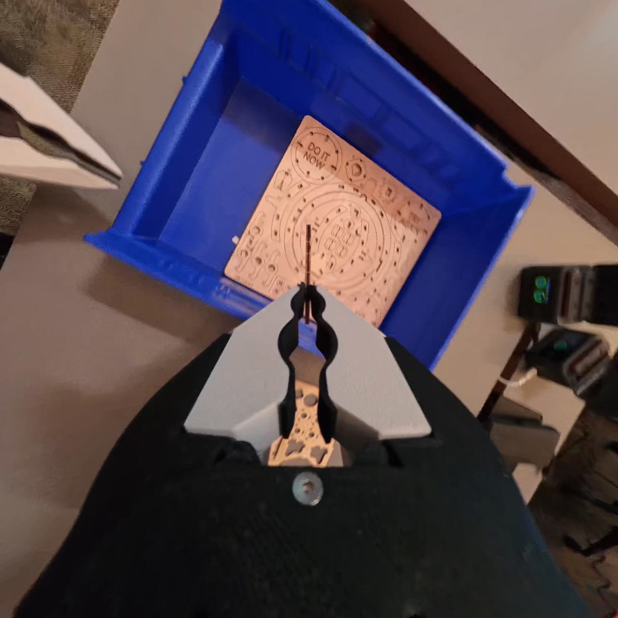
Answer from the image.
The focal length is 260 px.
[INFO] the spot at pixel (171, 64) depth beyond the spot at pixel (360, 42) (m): 0.063
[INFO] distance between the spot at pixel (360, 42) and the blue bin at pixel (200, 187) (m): 0.178
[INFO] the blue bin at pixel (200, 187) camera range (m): 0.261
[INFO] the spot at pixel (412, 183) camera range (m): 0.283
